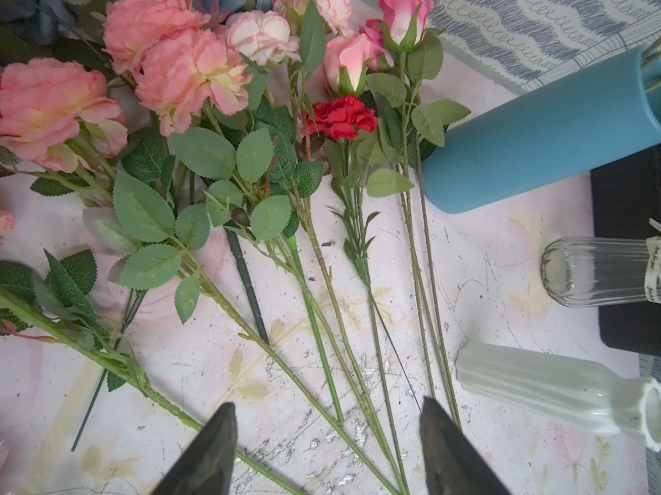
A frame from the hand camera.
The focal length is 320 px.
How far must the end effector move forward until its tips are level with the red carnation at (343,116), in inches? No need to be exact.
Approximately 10 in.

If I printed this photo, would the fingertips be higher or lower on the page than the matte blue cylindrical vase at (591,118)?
Lower.

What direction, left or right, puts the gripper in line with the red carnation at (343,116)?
Right.

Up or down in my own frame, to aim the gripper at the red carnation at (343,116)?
Up.

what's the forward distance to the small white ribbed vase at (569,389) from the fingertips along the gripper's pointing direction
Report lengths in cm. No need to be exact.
Approximately 14 cm.

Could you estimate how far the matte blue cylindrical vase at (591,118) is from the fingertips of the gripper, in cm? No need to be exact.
Approximately 29 cm.

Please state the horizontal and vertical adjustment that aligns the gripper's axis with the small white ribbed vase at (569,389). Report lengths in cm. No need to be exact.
22 cm to the right, then 16 cm down.

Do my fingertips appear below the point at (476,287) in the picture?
Yes.

